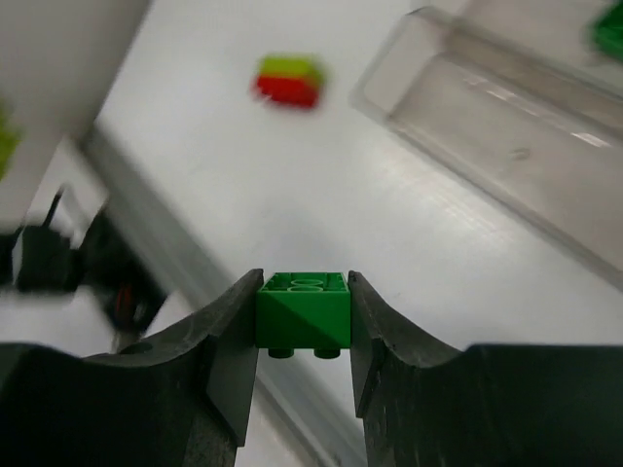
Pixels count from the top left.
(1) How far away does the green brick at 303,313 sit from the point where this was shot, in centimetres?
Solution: about 13 centimetres
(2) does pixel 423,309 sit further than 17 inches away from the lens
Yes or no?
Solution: no
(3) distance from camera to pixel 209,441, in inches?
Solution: about 3 inches
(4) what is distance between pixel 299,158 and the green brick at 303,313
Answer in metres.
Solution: about 0.28 metres
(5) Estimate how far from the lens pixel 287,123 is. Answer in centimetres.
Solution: about 40 centimetres
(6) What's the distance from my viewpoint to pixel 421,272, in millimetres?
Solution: about 310 millimetres
